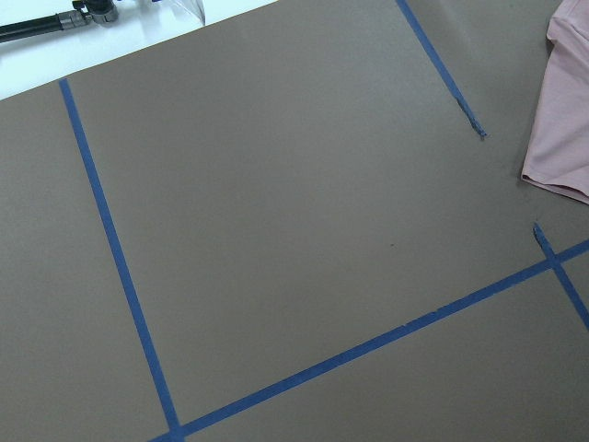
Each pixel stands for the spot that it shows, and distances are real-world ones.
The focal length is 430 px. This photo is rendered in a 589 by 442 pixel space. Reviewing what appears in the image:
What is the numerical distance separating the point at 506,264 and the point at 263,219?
252mm

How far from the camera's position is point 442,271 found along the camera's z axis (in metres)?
0.432

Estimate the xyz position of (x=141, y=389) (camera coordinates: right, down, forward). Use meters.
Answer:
(-0.144, 0.155, 0.402)

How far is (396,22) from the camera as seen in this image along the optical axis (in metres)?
0.507

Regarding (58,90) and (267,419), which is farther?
(58,90)

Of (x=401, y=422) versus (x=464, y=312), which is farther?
(x=464, y=312)

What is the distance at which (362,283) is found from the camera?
1.406ft

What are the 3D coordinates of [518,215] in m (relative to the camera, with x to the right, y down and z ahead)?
(0.234, -0.009, 0.448)

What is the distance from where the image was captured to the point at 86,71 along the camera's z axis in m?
0.488

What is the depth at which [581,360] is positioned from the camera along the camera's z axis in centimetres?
41.1

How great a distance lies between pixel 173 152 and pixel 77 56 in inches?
10.83

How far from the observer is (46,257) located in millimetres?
433

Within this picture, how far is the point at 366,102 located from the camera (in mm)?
480

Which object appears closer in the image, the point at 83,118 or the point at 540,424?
the point at 540,424

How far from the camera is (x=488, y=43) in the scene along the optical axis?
500 mm

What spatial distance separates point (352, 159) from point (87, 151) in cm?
28.6

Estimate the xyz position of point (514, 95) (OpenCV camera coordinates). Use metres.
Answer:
(0.249, -0.145, 0.483)

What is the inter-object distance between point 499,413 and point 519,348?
64 mm

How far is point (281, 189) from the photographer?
1.488ft

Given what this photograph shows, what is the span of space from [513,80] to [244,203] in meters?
0.338

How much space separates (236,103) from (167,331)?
253 millimetres
